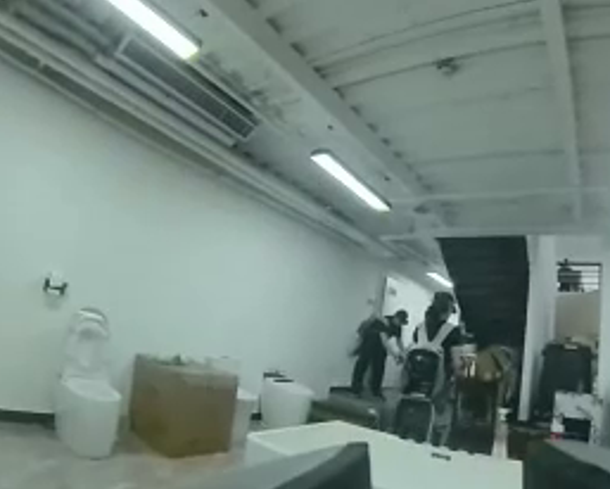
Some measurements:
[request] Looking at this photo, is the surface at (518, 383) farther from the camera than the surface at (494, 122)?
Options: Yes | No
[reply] Yes
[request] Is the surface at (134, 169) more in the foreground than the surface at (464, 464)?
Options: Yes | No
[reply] No
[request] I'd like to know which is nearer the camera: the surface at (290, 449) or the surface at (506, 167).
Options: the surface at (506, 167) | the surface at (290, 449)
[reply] the surface at (290, 449)
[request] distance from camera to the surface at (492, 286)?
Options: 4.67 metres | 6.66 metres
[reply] 4.67 metres
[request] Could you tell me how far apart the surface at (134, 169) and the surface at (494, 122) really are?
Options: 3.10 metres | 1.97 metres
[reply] 3.10 metres
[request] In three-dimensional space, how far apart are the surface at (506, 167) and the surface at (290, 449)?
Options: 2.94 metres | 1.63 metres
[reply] 2.94 metres
